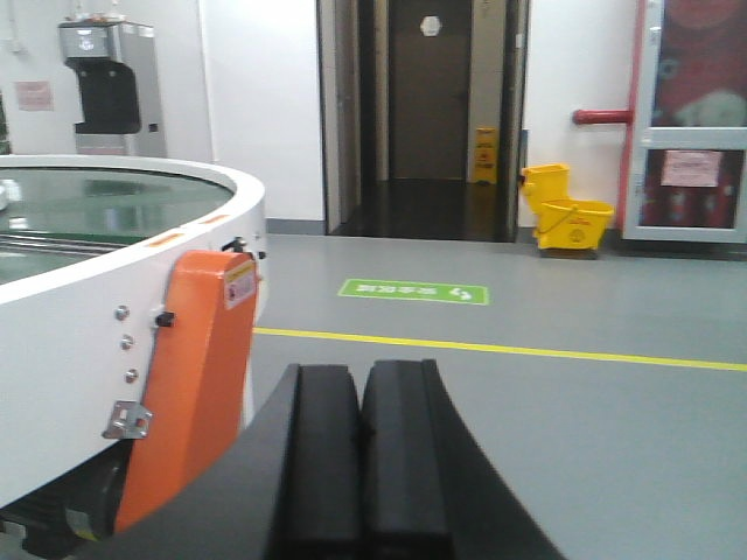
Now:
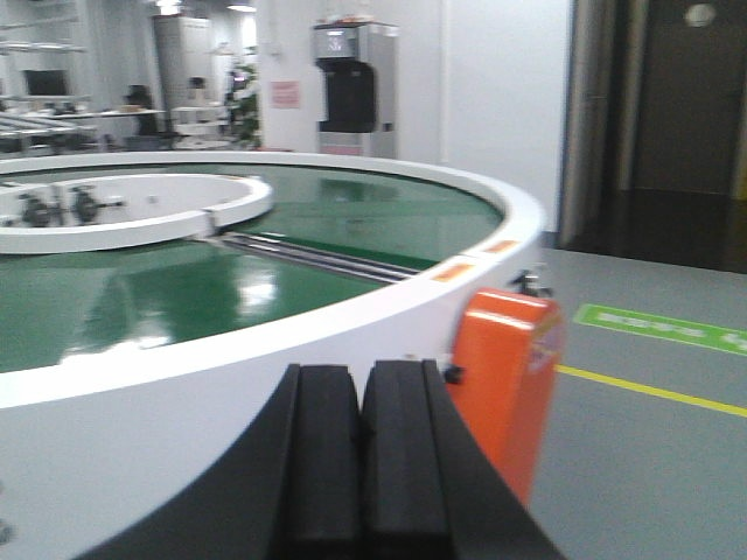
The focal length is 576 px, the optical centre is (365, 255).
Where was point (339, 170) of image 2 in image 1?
[89, 170]
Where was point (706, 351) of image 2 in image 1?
[438, 304]
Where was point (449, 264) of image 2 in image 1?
[164, 234]
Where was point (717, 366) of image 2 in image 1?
[444, 315]
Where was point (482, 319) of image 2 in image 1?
[187, 273]
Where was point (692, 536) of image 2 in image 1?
hidden
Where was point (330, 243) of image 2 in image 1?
[68, 233]
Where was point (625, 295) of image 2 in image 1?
[380, 268]
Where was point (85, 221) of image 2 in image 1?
out of view
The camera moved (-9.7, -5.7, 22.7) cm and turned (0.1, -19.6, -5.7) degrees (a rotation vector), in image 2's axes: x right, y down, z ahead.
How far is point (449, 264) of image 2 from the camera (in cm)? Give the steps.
Match in image 1: (164, 234)
Lens distortion: small
Without the rotation = (164, 234) rotated by (-0.1, 19.6, 5.7) degrees = (371, 227)
Shift in x = 371 - 449 = -78 px
Pixels from centre = 371 - 365 = 6 px
Depth = (focal length × move right - pixels from centre × move ahead) / shift = (576 × (-9.7) - 6 × 22.7) / (-78) = (-5587.2 - 136.2) / (-78) = -5723.4 / (-78) = 73.4 cm
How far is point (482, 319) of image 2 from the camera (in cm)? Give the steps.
Match in image 1: (187, 273)
Lens distortion: small
Without the rotation = (187, 273) rotated by (-0.1, 19.6, 5.7) degrees = (388, 266)
Shift in x = 388 - 482 = -94 px
Pixels from centre = 388 - 365 = 23 px
Depth = (focal length × move right - pixels from centre × move ahead) / shift = (576 × (-9.7) - 23 × 22.7) / (-94) = (-5587.2 - 522.1) / (-94) = -6109.3 / (-94) = 65.0 cm
